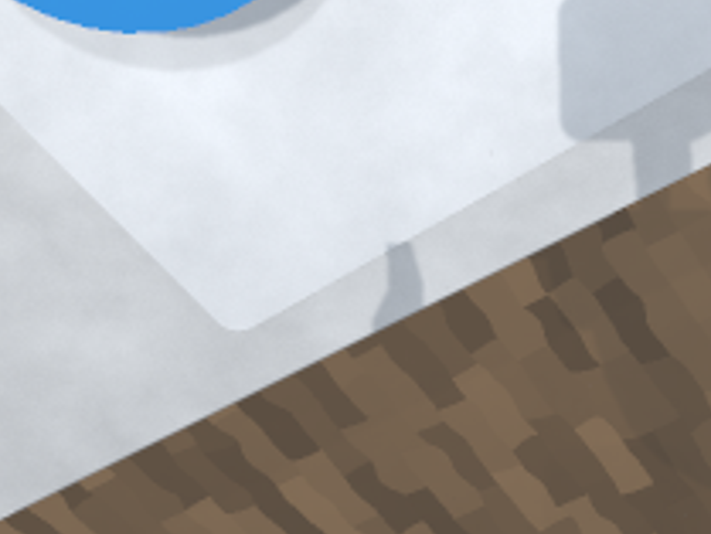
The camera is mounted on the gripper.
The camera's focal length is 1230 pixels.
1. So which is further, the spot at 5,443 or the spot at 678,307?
the spot at 678,307
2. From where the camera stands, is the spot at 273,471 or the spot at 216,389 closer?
the spot at 216,389
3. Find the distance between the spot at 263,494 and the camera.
1.70m
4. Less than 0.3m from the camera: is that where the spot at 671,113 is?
no
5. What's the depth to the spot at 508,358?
1.55m
